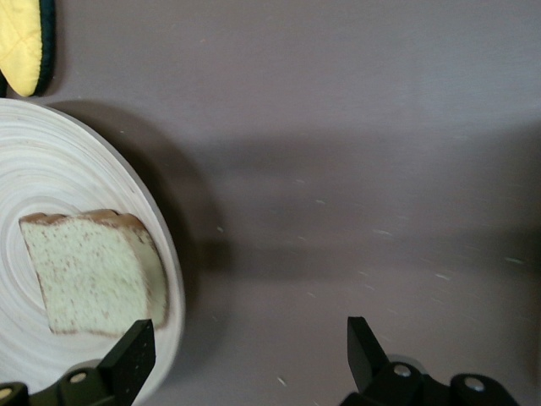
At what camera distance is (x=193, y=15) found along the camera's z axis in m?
0.248

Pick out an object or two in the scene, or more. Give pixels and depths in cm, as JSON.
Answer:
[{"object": "toast", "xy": [94, 271], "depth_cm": 27.5}]

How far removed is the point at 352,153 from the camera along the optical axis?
243mm

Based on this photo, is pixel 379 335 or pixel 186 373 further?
pixel 186 373

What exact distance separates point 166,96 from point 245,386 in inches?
10.89

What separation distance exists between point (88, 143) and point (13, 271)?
193 mm

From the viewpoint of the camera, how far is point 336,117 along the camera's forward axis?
24.0cm

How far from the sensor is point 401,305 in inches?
10.25

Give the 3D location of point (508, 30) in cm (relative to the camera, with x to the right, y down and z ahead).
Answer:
(14.8, -10.9, 20.4)

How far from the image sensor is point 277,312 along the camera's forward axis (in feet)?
0.947

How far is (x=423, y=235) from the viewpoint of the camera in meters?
0.244

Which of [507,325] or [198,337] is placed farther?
[198,337]

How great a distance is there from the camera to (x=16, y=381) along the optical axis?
1.152 ft

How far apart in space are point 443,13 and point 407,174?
10.7 cm

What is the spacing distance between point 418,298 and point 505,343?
7.2 centimetres

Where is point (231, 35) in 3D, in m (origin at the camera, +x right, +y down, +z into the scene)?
(-0.031, -0.127, 0.245)

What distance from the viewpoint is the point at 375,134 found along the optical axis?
0.775ft

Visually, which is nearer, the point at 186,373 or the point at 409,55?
the point at 409,55
